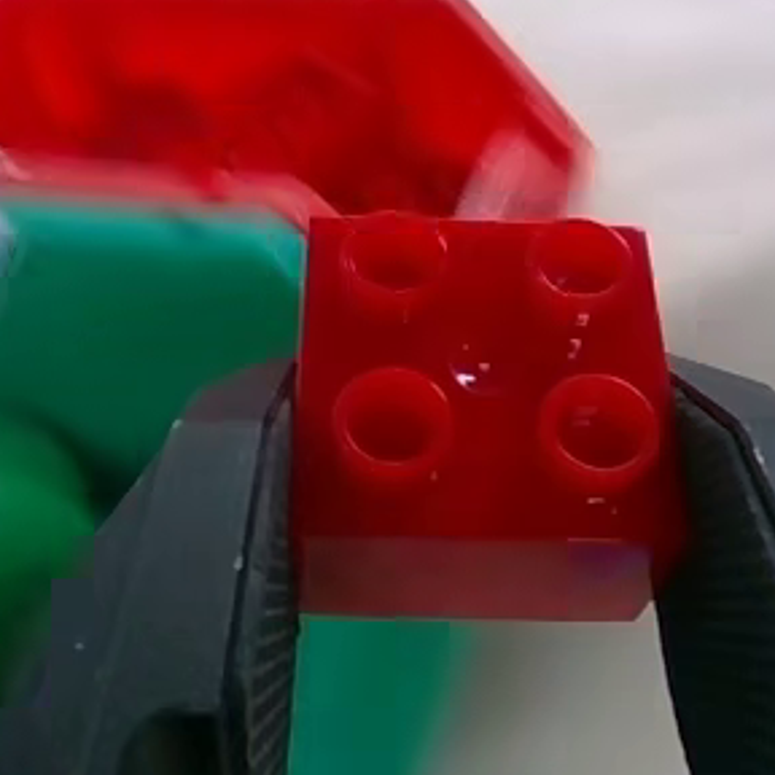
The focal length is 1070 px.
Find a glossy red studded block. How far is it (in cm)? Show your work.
Position in the image: (480, 415)
Edge pixels: (486, 617), (493, 218)
Size in the image = √((493 − 486)² + (617 − 218)²) = 399 px
Physical size ≈ 3.7 cm
Depth = focal length × physical size / size in the image = 1070 × 3.7 / 399 = 9.9 cm
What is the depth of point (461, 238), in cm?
10.1
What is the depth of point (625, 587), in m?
0.091
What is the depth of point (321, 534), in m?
0.087
